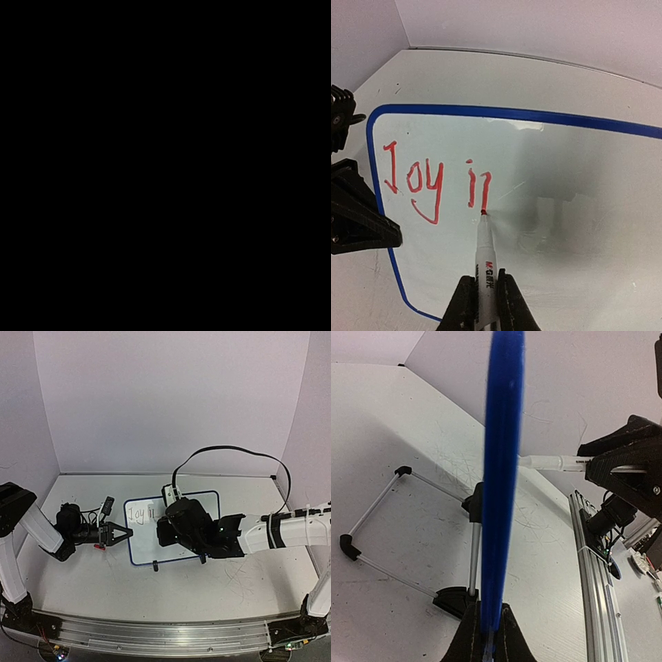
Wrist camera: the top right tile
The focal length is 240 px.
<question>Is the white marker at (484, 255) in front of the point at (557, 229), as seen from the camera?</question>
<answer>yes</answer>
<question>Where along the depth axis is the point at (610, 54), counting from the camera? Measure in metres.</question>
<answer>It's about 0.461 m away.</answer>
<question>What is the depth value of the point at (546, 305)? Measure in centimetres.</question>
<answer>It's about 16.3 cm away.</answer>
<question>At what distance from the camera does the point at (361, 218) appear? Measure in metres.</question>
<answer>0.156 m.</answer>
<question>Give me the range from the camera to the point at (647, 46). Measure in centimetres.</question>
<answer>That's 39.8 cm.</answer>
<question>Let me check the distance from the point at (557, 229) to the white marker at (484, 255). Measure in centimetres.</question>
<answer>I get 5.6 cm.</answer>
